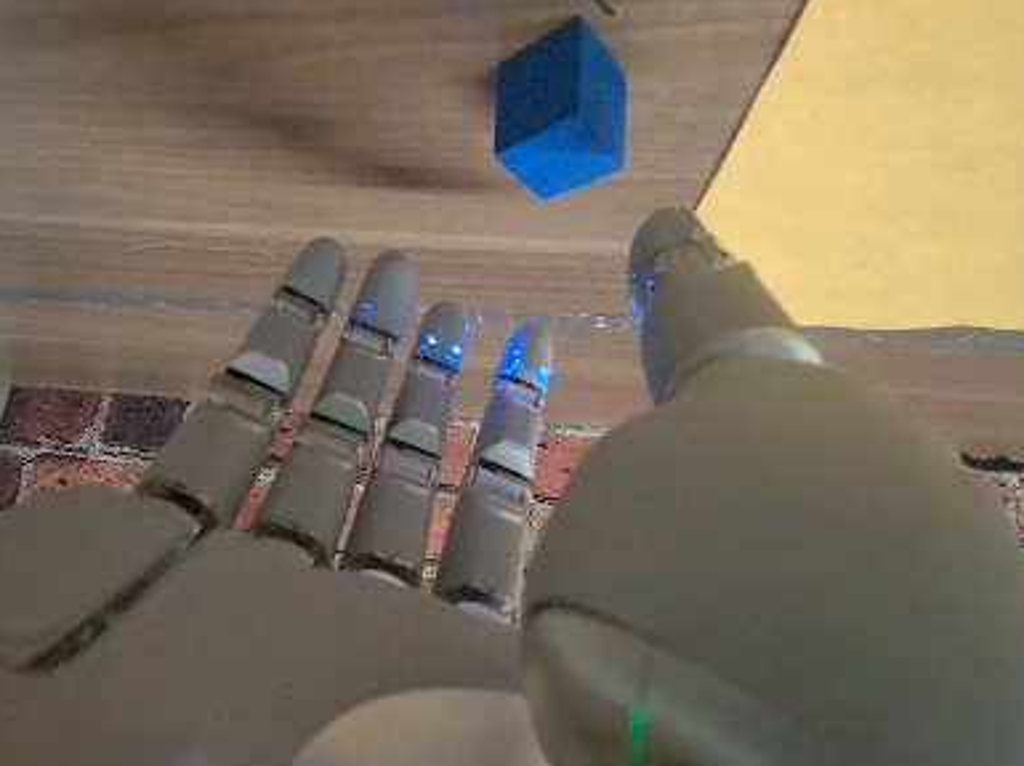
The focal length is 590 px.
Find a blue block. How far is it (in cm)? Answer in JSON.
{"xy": [559, 78], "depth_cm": 13.8}
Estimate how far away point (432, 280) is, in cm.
27.8
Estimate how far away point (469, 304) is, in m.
0.302
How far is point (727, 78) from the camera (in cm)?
15.1
